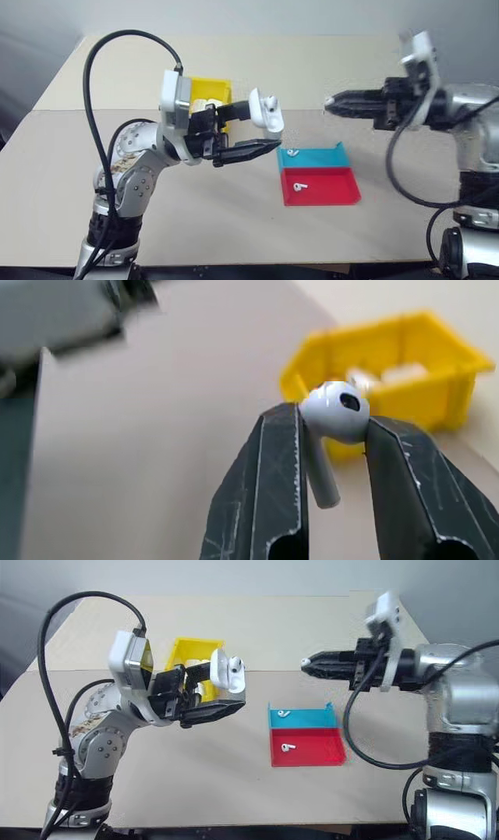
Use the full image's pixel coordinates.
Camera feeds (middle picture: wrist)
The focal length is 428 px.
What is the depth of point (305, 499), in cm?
6.2
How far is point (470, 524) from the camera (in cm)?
6.1
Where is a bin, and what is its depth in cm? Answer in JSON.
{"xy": [397, 360], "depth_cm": 45.0}
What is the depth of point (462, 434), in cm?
39.8
